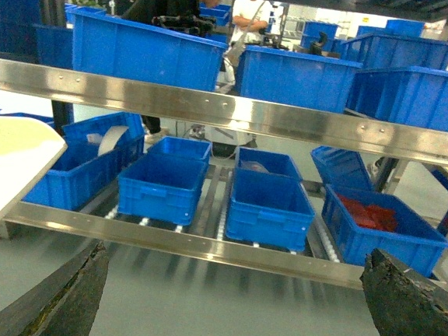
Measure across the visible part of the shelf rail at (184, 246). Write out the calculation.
True span ≈ 8.4 cm
Opposite edges: (183, 255), (187, 234)
Span in the image = √((187 - 183)² + (255 - 234)²) = 21 px
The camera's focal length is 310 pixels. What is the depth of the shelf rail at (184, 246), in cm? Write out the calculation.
Depth = focal length × true span / span in the image = 310 × 8.4 / 21 = 124.0 cm
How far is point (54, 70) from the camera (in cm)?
96.6
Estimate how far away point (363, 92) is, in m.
1.180
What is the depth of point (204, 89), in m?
0.989
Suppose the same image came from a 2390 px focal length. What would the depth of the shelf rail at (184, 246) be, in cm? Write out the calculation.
Depth = focal length × true span / span in the image = 2390 × 8.4 / 21 = 956.0 cm
